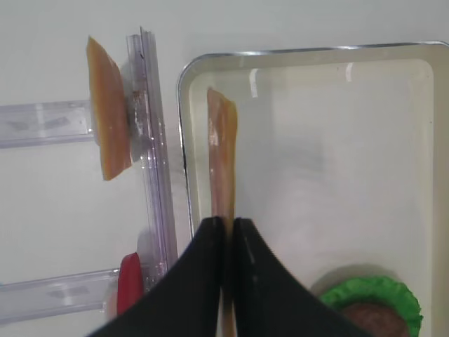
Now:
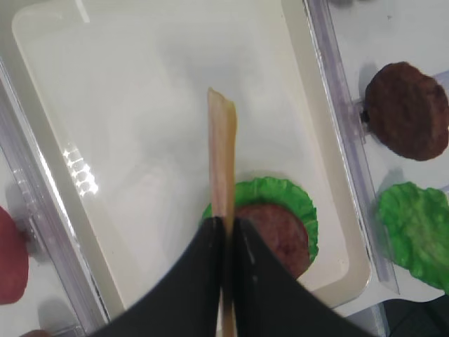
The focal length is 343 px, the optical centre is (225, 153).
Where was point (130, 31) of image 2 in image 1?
[289, 112]
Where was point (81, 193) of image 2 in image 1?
hidden
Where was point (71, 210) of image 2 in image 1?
hidden
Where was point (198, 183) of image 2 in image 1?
[312, 264]
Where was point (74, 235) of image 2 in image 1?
hidden
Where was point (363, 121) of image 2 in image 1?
out of view
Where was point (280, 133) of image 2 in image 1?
[400, 233]
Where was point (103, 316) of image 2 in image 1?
out of view
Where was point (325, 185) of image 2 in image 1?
[428, 291]
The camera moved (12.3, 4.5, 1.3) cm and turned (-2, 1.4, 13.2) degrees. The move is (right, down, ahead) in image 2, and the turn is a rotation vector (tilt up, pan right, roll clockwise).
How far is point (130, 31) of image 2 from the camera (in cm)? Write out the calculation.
Match in image 1: (289, 112)
Lens distortion: small
With the camera's turn undone = (289, 112) rotated by (2, -1.4, -13.2) degrees = (268, 87)
Shift in x = 268 - 130 = 138 px
Pixels from centre = 268 - 225 = 43 px
Depth = (focal length × move right - pixels from centre × move ahead) / shift = (343 × 12.3 - 43 × 1.3) / 138 = (4218.9 - 55.9) / 138 = 4163 / 138 = 30.2 cm
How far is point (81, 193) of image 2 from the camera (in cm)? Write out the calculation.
Match in image 1: hidden, so can't triangulate
Depth by eye ≈ 30.8 cm
